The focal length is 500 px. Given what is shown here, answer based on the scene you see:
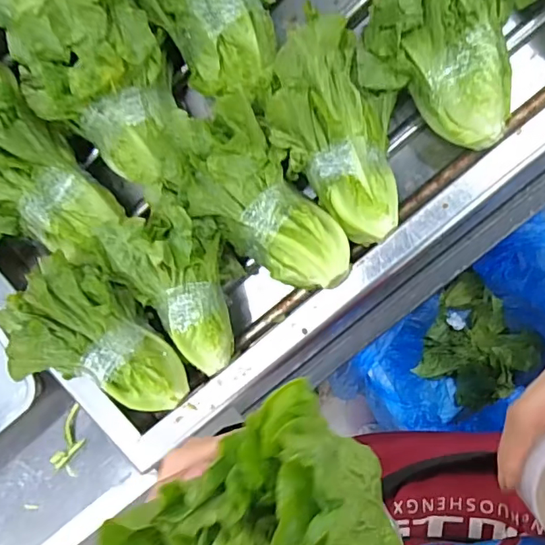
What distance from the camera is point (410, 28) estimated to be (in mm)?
503

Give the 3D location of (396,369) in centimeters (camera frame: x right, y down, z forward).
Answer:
(25.5, 20.0, 98.1)

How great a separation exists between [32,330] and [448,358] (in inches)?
35.21

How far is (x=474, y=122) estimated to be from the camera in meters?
0.508

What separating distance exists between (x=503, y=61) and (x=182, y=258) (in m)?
0.357

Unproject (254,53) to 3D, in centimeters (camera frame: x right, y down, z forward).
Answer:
(-1.2, -20.1, 54.3)

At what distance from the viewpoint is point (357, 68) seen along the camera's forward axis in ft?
1.724

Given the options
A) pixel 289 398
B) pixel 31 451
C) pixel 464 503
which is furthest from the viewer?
pixel 31 451

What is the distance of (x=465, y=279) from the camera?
113.7 centimetres

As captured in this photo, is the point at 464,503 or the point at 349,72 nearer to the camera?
the point at 464,503

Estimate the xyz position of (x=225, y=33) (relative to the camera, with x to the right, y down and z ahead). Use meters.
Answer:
(-0.038, -0.214, 0.538)

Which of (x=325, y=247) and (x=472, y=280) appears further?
(x=472, y=280)

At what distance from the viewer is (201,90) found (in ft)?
1.885

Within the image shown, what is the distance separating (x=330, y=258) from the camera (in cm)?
49.3

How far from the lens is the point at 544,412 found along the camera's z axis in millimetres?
218

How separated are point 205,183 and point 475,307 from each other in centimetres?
84.1

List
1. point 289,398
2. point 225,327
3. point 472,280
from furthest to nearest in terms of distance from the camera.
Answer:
point 472,280 → point 225,327 → point 289,398

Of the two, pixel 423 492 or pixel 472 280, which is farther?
pixel 472 280

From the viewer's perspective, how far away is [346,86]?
1.696 ft

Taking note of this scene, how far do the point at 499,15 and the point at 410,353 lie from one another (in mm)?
702

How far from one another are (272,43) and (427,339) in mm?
778

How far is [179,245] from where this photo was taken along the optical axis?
50.6 cm

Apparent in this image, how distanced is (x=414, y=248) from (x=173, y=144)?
0.852 feet
